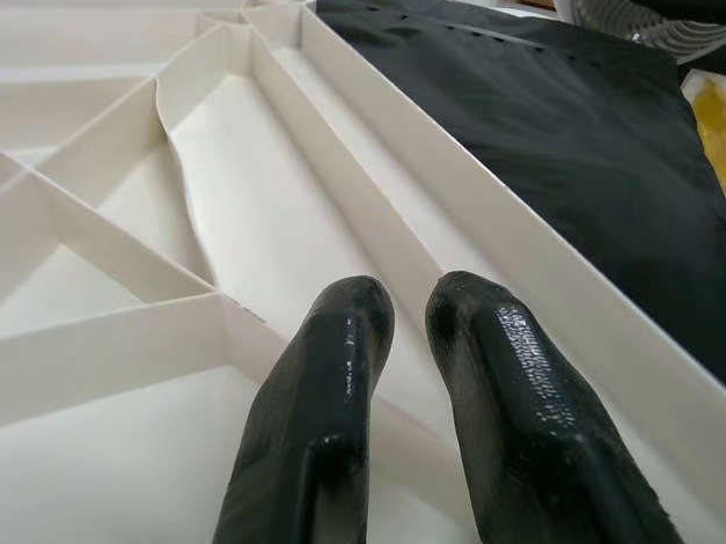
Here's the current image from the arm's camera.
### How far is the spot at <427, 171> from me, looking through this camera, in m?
0.19 m.

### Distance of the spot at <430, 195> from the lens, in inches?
7 in.

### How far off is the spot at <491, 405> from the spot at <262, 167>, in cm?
15 cm.

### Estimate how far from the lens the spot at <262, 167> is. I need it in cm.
19 cm.

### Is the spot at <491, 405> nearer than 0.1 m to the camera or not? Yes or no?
Yes.

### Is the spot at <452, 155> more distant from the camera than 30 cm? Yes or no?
No.

